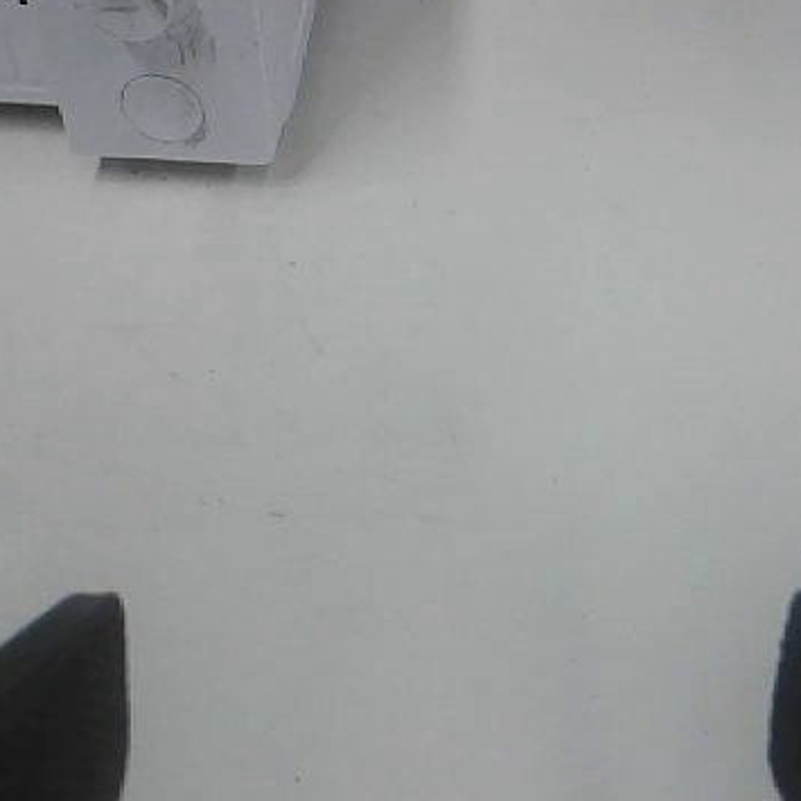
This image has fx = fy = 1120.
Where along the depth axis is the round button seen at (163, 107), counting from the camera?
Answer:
Close to 49.4 cm.
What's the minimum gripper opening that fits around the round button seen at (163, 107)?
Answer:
I'd put it at 3.5 cm.
